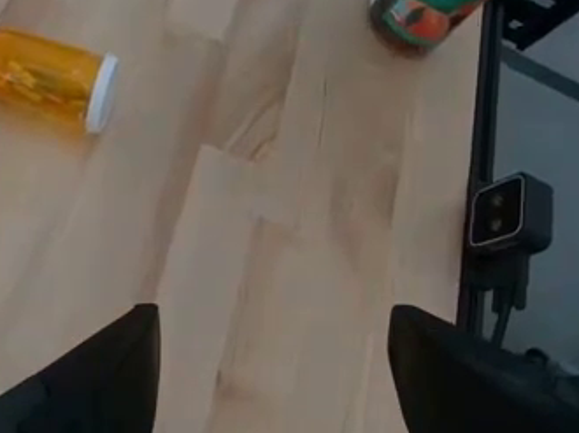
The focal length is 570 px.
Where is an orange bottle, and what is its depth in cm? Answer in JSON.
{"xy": [46, 79], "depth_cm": 30.2}
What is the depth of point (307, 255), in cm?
35.9
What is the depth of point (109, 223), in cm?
32.6
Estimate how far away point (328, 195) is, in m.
0.377
